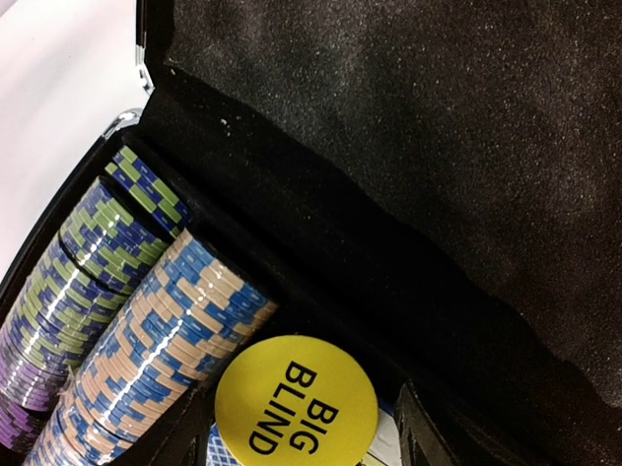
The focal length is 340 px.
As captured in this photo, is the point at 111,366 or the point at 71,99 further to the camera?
the point at 71,99

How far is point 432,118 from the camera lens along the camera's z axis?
7.3cm

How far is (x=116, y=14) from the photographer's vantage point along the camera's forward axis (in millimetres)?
178

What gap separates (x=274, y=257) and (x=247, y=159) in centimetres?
3.1

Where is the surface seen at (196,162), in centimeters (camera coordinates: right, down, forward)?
(-3.7, -2.3, 10.4)

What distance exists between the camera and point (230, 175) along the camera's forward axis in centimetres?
10.0

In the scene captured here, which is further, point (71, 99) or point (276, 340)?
point (71, 99)

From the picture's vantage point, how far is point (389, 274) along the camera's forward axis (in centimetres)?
9.1

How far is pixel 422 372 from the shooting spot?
0.087m

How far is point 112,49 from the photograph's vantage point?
0.559 ft

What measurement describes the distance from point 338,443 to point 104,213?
0.332 feet

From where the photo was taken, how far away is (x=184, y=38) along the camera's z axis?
10.0cm

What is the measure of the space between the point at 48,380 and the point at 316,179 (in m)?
0.122

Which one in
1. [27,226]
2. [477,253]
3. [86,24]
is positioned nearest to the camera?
[477,253]

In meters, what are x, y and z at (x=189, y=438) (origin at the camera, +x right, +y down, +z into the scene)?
(-0.033, 0.056, 0.076)

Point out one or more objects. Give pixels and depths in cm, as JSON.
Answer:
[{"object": "tan-and-blue chips", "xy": [165, 352], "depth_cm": 8.4}, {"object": "yellow disc", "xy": [297, 400], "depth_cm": 9.1}]

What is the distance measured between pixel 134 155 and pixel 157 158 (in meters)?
0.011

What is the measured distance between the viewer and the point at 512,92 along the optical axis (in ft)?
0.191
